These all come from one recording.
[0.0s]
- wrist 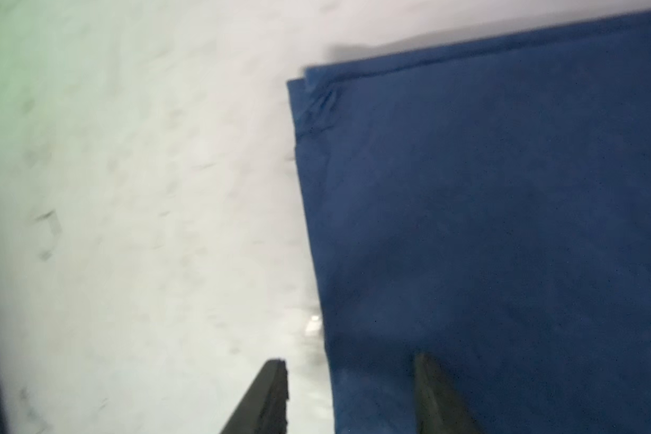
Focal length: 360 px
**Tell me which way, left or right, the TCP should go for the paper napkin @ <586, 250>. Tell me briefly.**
right

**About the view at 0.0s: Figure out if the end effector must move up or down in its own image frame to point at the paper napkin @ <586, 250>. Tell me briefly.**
I'd say up.

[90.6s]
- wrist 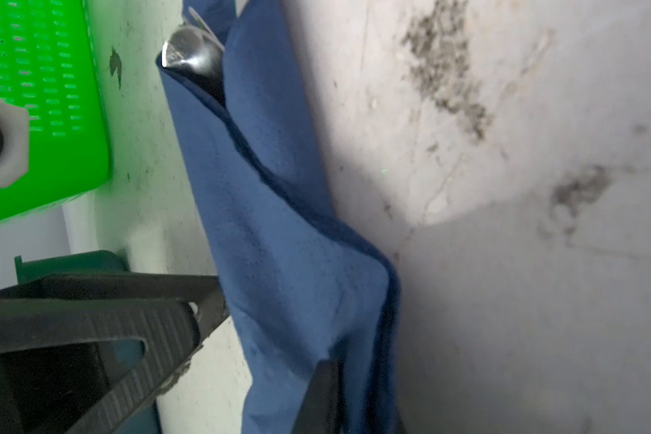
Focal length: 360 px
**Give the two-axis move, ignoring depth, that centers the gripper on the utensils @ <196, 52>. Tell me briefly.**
It needs 4.6 cm to the left and 6.9 cm up.

